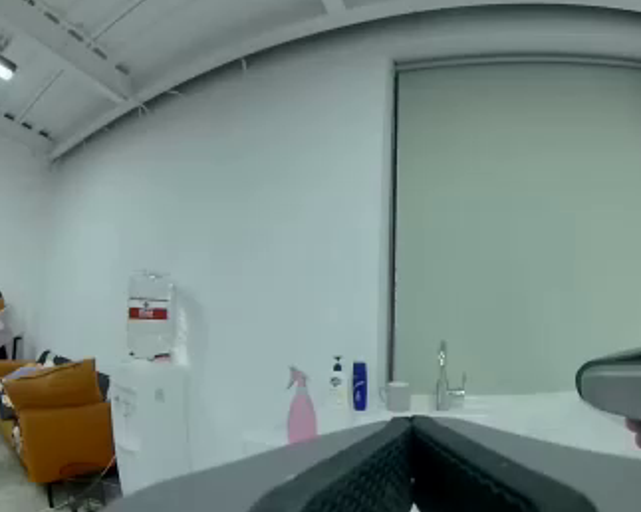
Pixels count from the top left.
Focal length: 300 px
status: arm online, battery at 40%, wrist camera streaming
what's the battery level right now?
the battery is at 40%.
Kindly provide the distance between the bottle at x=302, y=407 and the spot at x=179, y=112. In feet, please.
About 7 feet
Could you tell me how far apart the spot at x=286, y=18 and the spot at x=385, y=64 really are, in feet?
About 2 feet
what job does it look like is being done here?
it's hard to tell, but it may be some kind of cleaning or tidying by the sink.
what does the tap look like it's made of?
it looks like shiny metal, probably chrome-plated.
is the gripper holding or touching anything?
nothing that can be seen
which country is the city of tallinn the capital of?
estonia
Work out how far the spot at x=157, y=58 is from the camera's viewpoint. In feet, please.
About 7 feet
